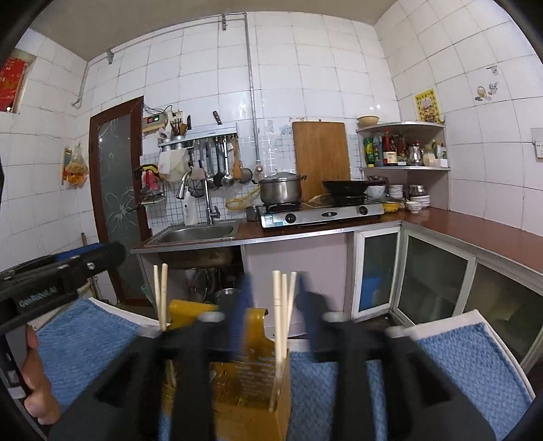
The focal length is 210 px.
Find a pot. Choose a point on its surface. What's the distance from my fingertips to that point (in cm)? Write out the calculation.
Where the fingertips would meet: pixel (273, 280), depth ≈ 12.9 cm
Pot: pixel (281, 187), depth ≈ 112.7 cm
Forward = object depth - fingertip depth = 112.7 - 12.9 = 99.8 cm
Right of the fingertips ≈ 5.2 cm
Down from the fingertips ≈ -23.0 cm
Total distance = sqrt(forward^2 + right^2 + down^2) = sqrt(99.8^2 + 5.2^2 + (-23.0)^2) = 102.5 cm
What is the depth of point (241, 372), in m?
0.19
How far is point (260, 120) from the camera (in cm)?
141.1
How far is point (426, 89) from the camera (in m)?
1.06
